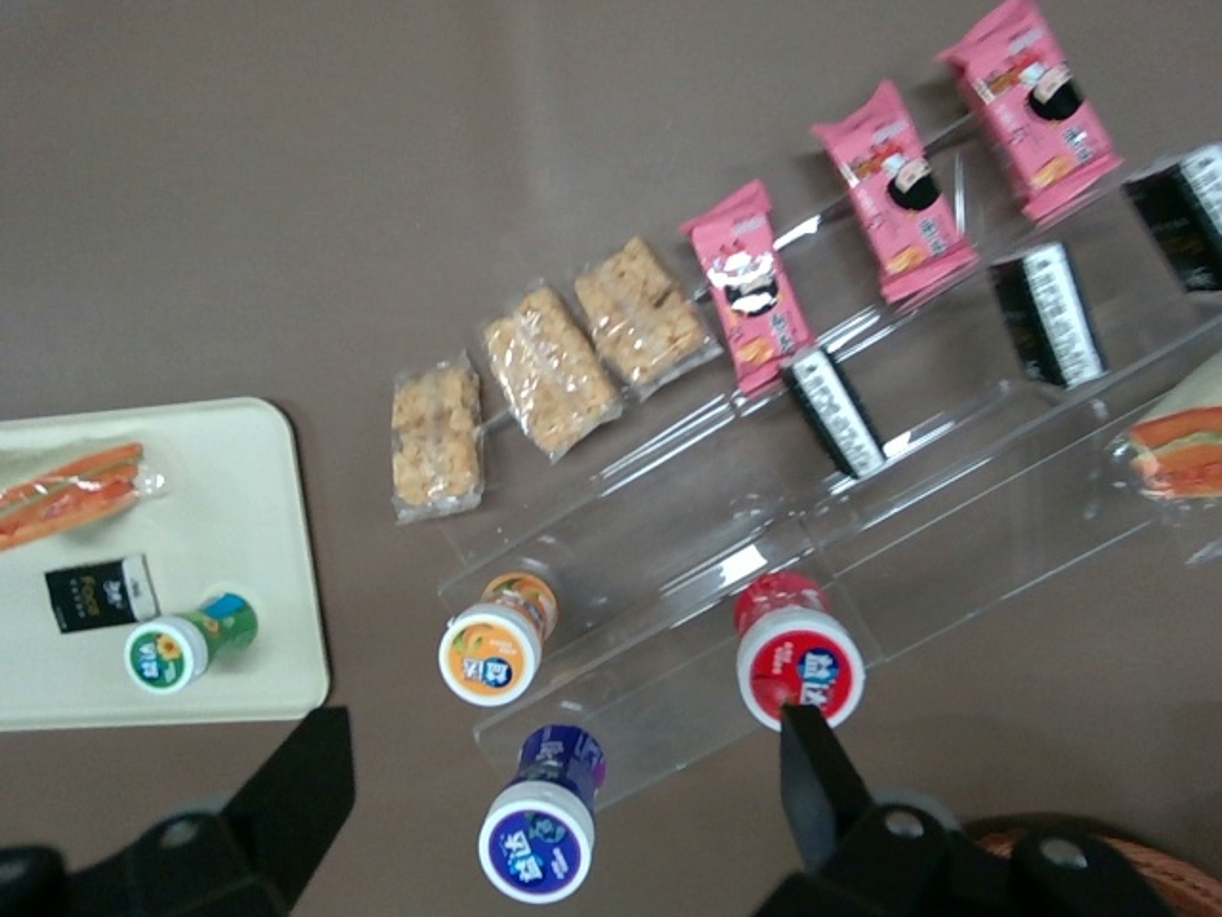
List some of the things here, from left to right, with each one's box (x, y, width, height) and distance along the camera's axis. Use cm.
1. white tray: [0, 397, 328, 333]; 60.0 cm
2. black rectangular package: [46, 554, 112, 80]; 58.9 cm
3. clear plastic shelf rack: [439, 126, 783, 680]; 53.2 cm
4. pink snack package: [682, 180, 131, 215]; 47.1 cm
5. black rectangular package: [783, 346, 103, 132]; 39.6 cm
6. pink snack package: [811, 80, 167, 224]; 45.4 cm
7. pink snack package: [938, 0, 183, 224]; 43.6 cm
8. black rectangular package: [989, 243, 117, 145]; 38.1 cm

